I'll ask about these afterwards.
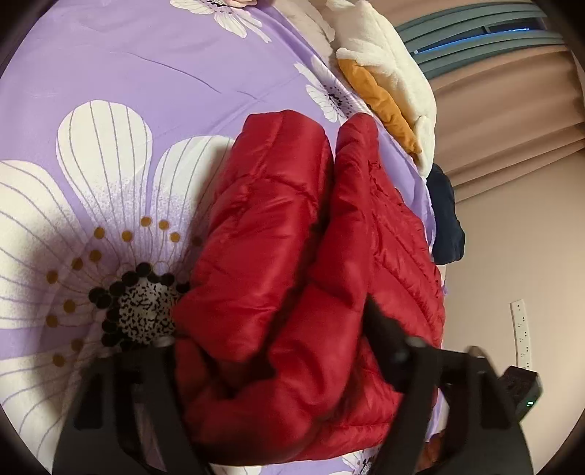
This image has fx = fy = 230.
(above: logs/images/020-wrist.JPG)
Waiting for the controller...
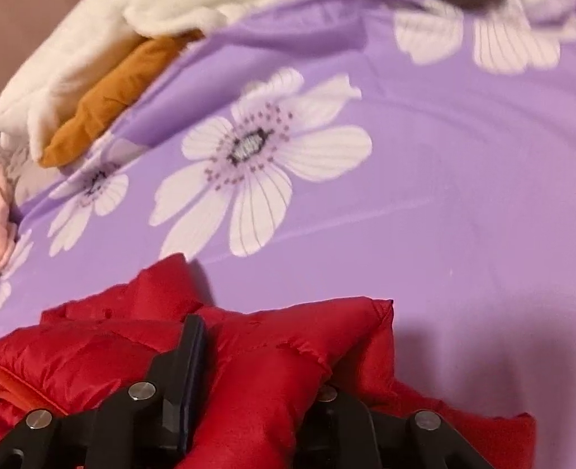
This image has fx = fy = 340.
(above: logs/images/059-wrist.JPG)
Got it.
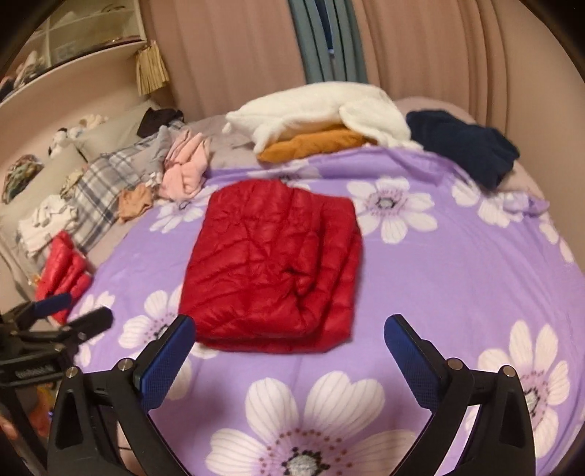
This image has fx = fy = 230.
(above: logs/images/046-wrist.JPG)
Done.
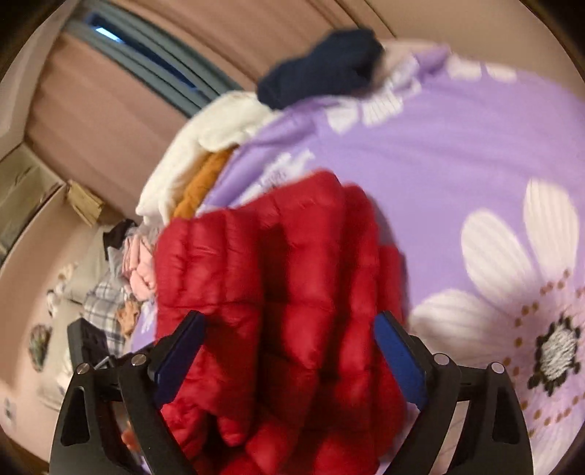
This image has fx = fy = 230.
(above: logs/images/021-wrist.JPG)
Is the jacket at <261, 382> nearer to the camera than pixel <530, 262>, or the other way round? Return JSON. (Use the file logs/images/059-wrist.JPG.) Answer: {"result": "jacket at <261, 382>"}
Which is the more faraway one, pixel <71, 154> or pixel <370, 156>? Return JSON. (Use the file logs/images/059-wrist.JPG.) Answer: {"result": "pixel <71, 154>"}
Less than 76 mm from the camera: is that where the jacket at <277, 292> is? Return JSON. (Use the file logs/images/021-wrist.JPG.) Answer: {"result": false}
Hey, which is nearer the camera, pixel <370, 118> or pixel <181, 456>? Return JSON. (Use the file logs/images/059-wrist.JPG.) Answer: {"result": "pixel <181, 456>"}
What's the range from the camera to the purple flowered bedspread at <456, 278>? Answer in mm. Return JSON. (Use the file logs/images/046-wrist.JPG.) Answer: {"result_mm": 238}
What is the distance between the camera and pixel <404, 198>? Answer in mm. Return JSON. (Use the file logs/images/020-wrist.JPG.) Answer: {"result_mm": 544}
